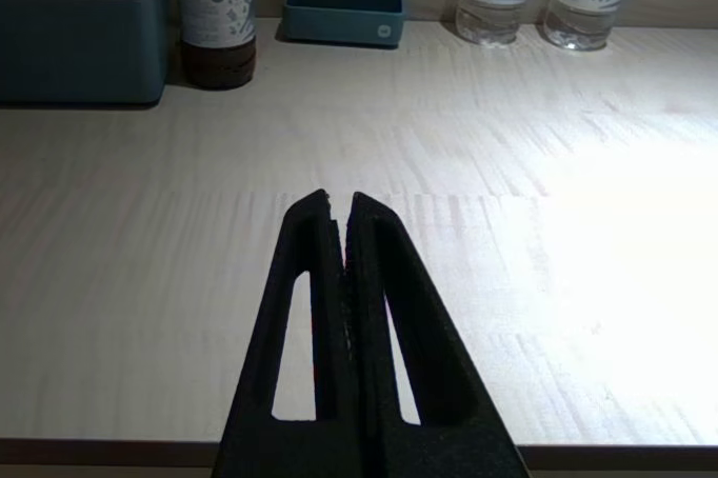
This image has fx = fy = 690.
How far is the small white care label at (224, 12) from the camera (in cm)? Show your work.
Actual size: about 5.9 cm
Endpoints: (180, 15), (253, 11)
Apparent size = sqrt((253 - 180)^2 + (15 - 11)^2) = 73 px
Distance = focal length * actual size / apparent size = 690 * 5.9 / 73 = 55.8 cm
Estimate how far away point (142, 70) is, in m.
0.538
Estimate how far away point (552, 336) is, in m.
0.365
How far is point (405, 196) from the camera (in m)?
0.465
